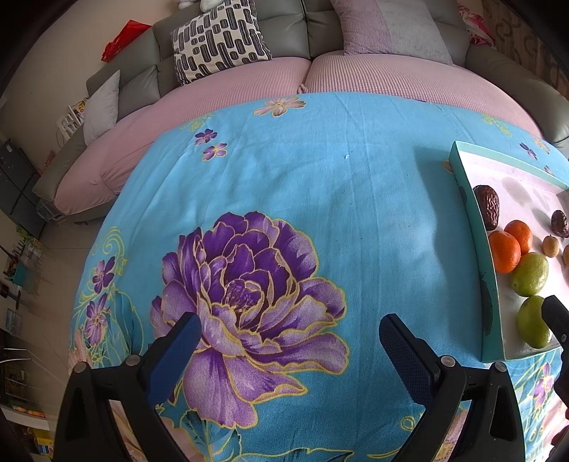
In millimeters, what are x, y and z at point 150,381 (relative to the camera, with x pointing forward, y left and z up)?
(54, 47, -45)

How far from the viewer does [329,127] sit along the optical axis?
0.27 m

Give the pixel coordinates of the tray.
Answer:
[477, 249]

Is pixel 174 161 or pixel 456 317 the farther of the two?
pixel 174 161

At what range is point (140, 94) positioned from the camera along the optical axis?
2.505ft

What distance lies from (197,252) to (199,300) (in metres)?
0.05

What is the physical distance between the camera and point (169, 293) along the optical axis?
0.19 metres

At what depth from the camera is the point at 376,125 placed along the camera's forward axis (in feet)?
0.83

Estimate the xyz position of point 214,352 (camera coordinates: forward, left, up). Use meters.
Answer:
(0.155, 0.059, -0.082)

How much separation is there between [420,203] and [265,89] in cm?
45.7

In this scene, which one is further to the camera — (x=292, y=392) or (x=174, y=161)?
(x=174, y=161)

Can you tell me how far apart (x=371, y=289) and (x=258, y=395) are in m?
0.12

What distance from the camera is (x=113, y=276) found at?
0.695 ft

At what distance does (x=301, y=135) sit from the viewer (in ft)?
0.87

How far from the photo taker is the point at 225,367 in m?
0.15

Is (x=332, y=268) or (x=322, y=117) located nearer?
(x=332, y=268)

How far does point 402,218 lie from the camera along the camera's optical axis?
0.18 metres

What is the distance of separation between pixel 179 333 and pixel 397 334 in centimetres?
9.6

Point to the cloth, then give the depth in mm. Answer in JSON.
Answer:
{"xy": [320, 213], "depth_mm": 200}
